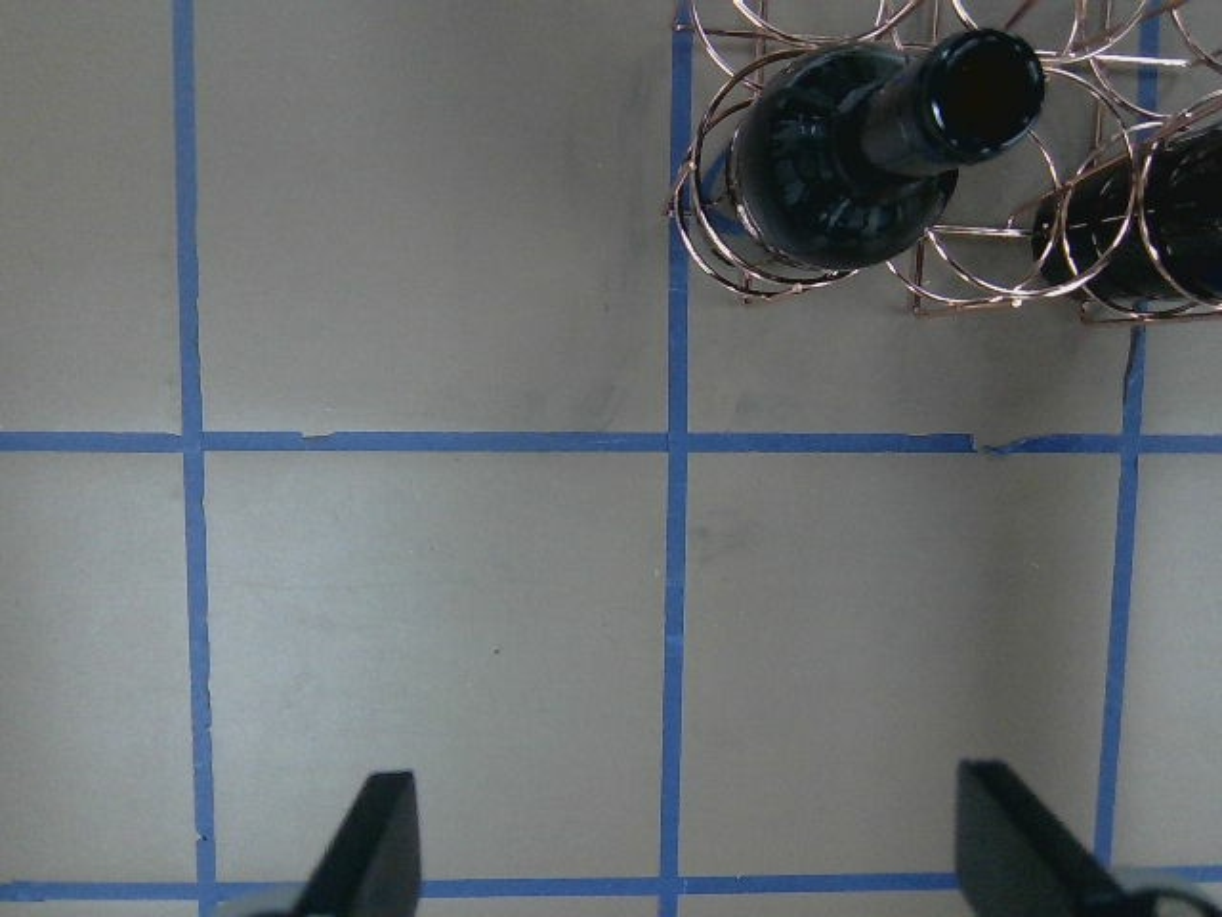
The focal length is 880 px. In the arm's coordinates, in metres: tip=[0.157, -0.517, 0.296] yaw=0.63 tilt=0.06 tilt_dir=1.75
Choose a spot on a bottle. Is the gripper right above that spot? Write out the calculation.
Bottle: at (846, 153)
Going straight down, the gripper lands at: (625, 550)
Error right in the picture: about 0.058 m
Error up in the picture: about 0.140 m
Picture right, in the arm's axes = (cos(yaw), sin(yaw)) = (cos(0.63), sin(0.63)) = (0.808, 0.589)
Picture up, in the arm's axes = (-sin(yaw), cos(yaw)) = (-0.589, 0.808)
Move = error right * picture right + error up * picture up = 0.058 * (0.808, 0.589) + 0.140 * (-0.589, 0.808) = (-0.036, 0.147) m
Goal = tip + move = (0.157, -0.517) + (-0.036, 0.147) = (0.121, -0.370) m
Distance to move = sqrt((-0.036)^2 + 0.147^2) = 0.151 m
Lined up (within 0.02 m)? 0.151 >= 0.02, so no
